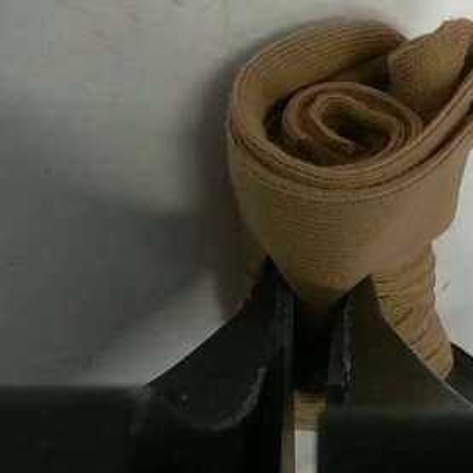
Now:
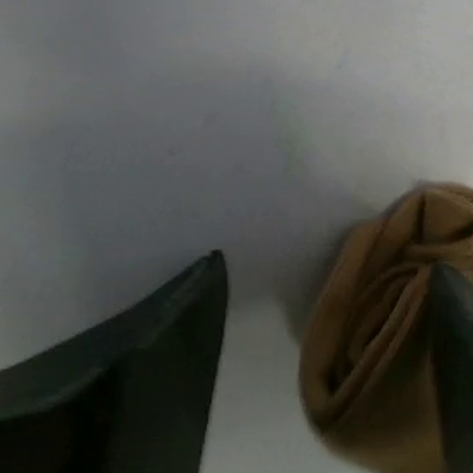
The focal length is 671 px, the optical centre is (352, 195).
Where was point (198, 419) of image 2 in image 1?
on the gripper
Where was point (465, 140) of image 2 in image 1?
[384, 6]
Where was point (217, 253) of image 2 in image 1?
moved
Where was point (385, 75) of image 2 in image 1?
out of view
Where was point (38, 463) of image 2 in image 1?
on the gripper
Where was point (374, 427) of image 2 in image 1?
moved
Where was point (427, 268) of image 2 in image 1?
moved
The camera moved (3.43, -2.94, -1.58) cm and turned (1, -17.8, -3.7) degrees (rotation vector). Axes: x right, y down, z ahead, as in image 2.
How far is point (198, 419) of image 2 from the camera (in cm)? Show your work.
Match in image 1: it moves with the camera, so can't triangulate
Depth: about 13.2 cm
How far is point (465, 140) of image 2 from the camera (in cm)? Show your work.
Match in image 1: (384, 6)
Lens distortion: small
With the camera's turn undone = (384, 6) rotated by (-1, 17.8, 3.7) degrees = (615, 16)
Shift in x = 615 - 465 = 150 px
Pixels from centre = 615 - 352 = 263 px
Depth = (focal length * move right - pixels from centre * move ahead) / shift = (671 * 3.43 - 263 * (-1.58)) / 150 = (2301.53 - (-415.54)) / 150 = 2717.07 / 150 = 18.1 cm
